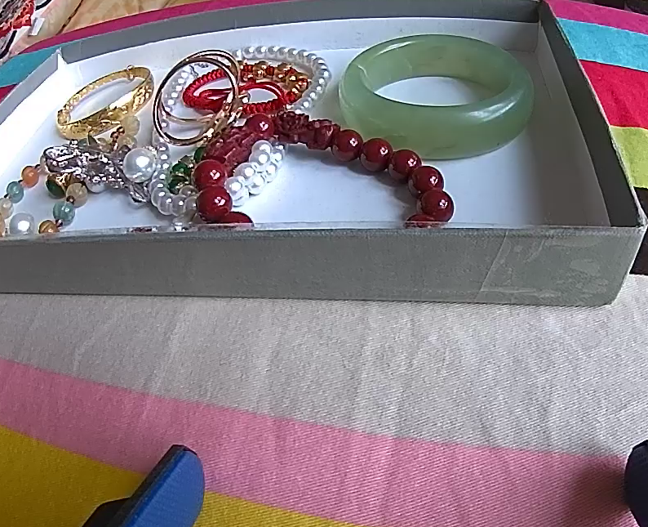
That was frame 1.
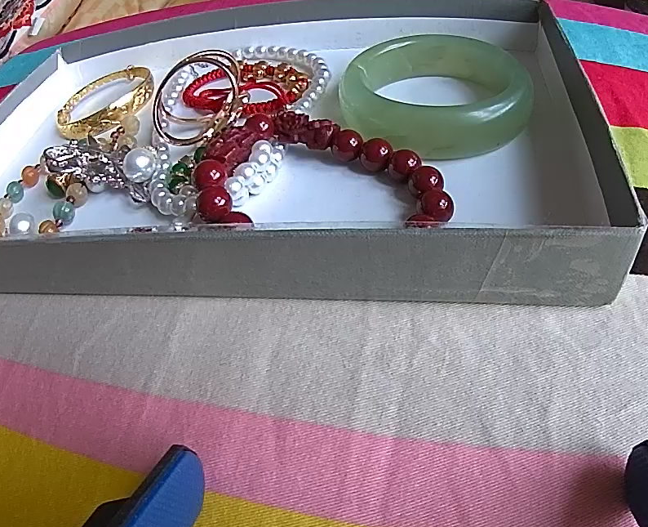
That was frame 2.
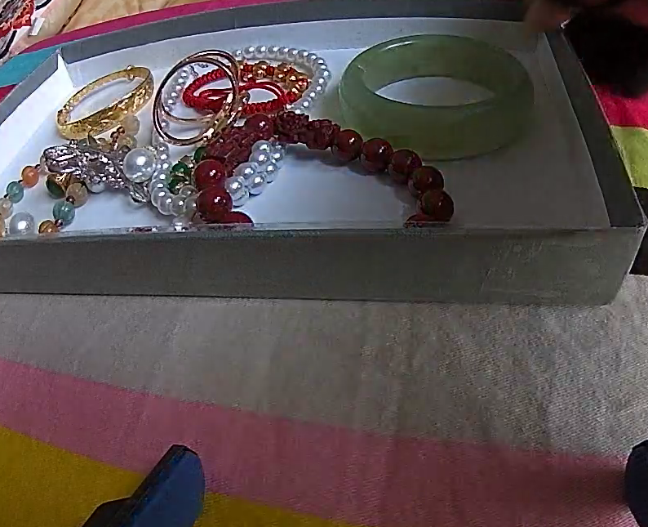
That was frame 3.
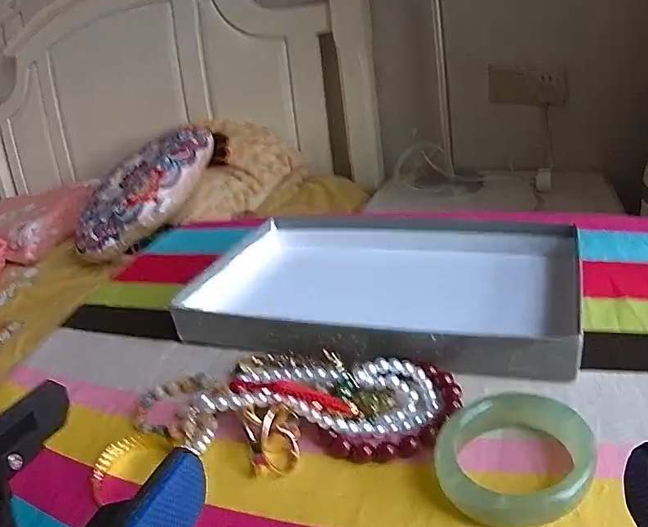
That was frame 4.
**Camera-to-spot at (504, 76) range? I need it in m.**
0.972 m

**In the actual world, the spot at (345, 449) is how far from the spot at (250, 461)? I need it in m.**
0.051 m

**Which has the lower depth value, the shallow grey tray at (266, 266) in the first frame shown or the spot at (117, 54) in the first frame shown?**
the shallow grey tray at (266, 266) in the first frame shown

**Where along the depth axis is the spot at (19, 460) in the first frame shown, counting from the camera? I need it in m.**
0.126 m

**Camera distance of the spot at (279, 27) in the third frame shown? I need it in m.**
0.251 m

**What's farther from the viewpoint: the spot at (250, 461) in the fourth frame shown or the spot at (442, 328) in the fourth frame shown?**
the spot at (442, 328) in the fourth frame shown

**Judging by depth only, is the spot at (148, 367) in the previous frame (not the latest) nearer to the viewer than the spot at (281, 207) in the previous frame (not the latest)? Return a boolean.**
true

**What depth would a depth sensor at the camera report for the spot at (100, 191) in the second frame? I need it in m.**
0.197 m

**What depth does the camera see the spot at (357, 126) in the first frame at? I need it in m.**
0.180 m

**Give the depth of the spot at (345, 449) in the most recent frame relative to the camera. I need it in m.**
0.240 m

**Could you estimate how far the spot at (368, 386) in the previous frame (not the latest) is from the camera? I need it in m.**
0.125 m

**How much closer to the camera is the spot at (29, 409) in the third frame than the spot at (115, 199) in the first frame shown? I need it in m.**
0.054 m

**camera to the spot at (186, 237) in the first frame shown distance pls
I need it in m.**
0.137 m

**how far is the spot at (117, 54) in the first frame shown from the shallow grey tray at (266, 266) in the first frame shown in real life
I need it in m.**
0.215 m

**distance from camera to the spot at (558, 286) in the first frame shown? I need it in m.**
0.125 m

